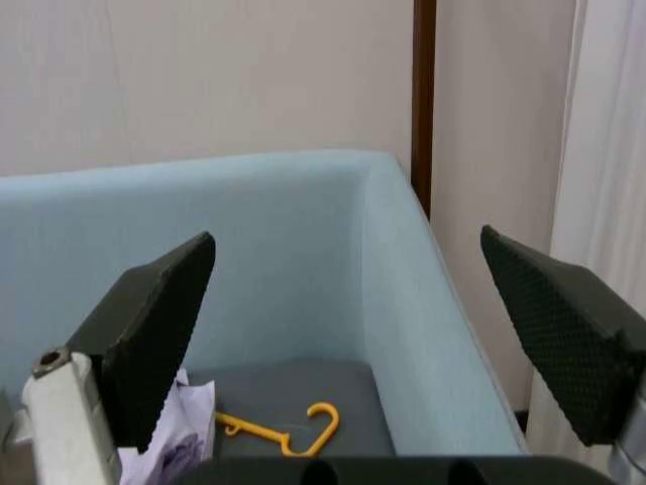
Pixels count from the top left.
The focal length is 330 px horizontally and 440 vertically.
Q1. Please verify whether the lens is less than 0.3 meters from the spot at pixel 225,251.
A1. No

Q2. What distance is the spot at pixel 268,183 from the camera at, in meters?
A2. 0.728

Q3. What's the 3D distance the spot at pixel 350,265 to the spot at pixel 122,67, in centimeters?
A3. 63.5

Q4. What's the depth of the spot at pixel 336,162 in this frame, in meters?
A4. 0.758

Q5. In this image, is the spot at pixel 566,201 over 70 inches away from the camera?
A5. No

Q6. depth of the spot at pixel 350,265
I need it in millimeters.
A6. 757

